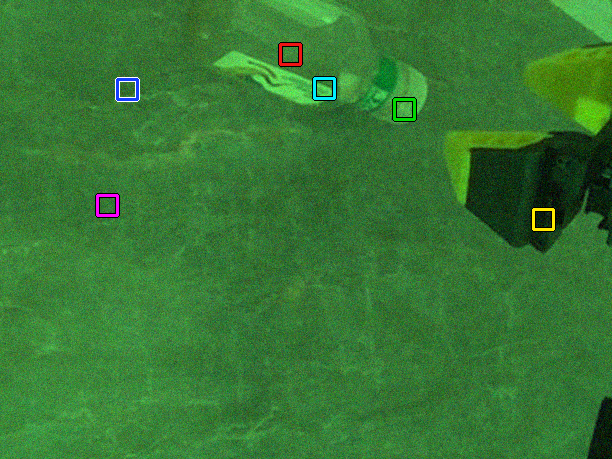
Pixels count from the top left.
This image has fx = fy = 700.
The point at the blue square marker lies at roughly 39.2 cm from the camera.
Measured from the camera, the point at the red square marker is 41.1 cm away.
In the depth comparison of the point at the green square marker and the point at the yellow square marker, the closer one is the point at the yellow square marker.
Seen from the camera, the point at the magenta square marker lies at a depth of 37.6 cm.
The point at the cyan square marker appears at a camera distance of 42.9 cm.
